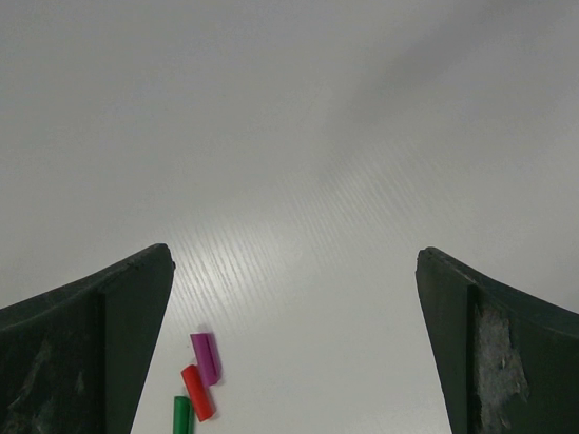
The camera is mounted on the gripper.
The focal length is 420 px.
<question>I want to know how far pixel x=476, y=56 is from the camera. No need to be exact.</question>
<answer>Around 28 cm.</answer>
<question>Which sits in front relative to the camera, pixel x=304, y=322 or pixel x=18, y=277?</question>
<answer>Pixel x=304, y=322.</answer>
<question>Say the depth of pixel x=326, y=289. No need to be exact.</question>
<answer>Around 30 cm.</answer>
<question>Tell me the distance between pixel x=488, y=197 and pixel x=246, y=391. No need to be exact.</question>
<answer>Around 23 cm.</answer>
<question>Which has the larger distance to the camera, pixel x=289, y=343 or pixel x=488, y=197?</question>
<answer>Pixel x=289, y=343.</answer>
